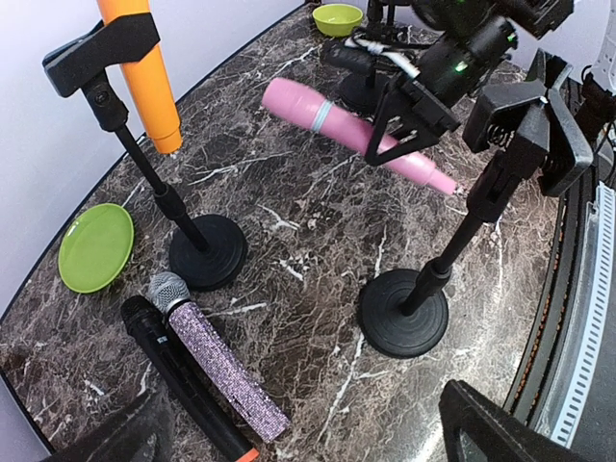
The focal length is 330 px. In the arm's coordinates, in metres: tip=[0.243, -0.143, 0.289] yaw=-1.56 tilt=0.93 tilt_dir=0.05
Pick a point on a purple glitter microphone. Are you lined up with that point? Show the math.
Purple glitter microphone: pixel (169, 295)
Spot straight below the gripper: (321, 402)
Offset right in the picture ~ -0.173 m
Offset up in the picture ~ 0.116 m
Picture right, in the arm's axes = (cos(yaw), sin(yaw)) = (cos(-1.56), sin(-1.56)) = (0.011, -1.000)
Picture up, in the arm's axes = (-sin(yaw), cos(yaw)) = (1.000, 0.011)
Move = offset right * picture right + offset up * picture up = -0.173 * (0.011, -1.000) + 0.116 * (1.000, 0.011) = (0.114, 0.174) m
New position = tip + move = (0.243, -0.143) + (0.114, 0.174) = (0.357, 0.031) m
Length of the move = sqrt(0.114**2 + 0.174**2) = 0.208 m
Lined up (within 0.02 m)? 0.208 >= 0.02, so no
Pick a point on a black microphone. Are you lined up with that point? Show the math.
Black microphone: pixel (141, 318)
Spot straight below the gripper: (321, 402)
Offset right in the picture ~ -0.208 m
Offset up in the picture ~ 0.087 m
Picture right, in the arm's axes = (cos(yaw), sin(yaw)) = (cos(-1.56), sin(-1.56)) = (0.011, -1.000)
Picture up, in the arm's axes = (-sin(yaw), cos(yaw)) = (1.000, 0.011)
Move = offset right * picture right + offset up * picture up = -0.208 * (0.011, -1.000) + 0.087 * (1.000, 0.011) = (0.085, 0.209) m
New position = tip + move = (0.243, -0.143) + (0.085, 0.209) = (0.328, 0.066) m
Length of the move = sqrt(0.085**2 + 0.209**2) = 0.226 m
Lined up (within 0.02 m)? 0.226 >= 0.02, so no
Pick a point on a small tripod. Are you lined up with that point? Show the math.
Small tripod: pixel (525, 117)
Spot straight below the gripper: (321, 402)
Offset right in the picture ~ 0.084 m
Offset up in the picture ~ 0.085 m
Picture right, in the arm's axes = (cos(yaw), sin(yaw)) = (cos(-1.56), sin(-1.56)) = (0.011, -1.000)
Picture up, in the arm's axes = (-sin(yaw), cos(yaw)) = (1.000, 0.011)
Move = offset right * picture right + offset up * picture up = 0.084 * (0.011, -1.000) + 0.085 * (1.000, 0.011) = (0.086, -0.083) m
New position = tip + move = (0.243, -0.143) + (0.086, -0.083) = (0.329, -0.226) m
Length of the move = sqrt(0.086**2 + (-0.083)**2) = 0.120 m
Lined up (within 0.02 m)? 0.120 >= 0.02, so no
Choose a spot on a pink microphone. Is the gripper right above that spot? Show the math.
Pink microphone: pixel (294, 101)
Spot straight below the gripper: (321, 402)
Offset right in the picture ~ -0.014 m
Offset up in the picture ~ 0.276 m
Picture right, in the arm's axes = (cos(yaw), sin(yaw)) = (cos(-1.56), sin(-1.56)) = (0.011, -1.000)
Picture up, in the arm's axes = (-sin(yaw), cos(yaw)) = (1.000, 0.011)
Move = offset right * picture right + offset up * picture up = -0.014 * (0.011, -1.000) + 0.276 * (1.000, 0.011) = (0.276, 0.017) m
New position = tip + move = (0.243, -0.143) + (0.276, 0.017) = (0.519, -0.126) m
Length of the move = sqrt(0.276**2 + 0.017**2) = 0.277 m
Lined up (within 0.02 m)? 0.277 >= 0.02, so no
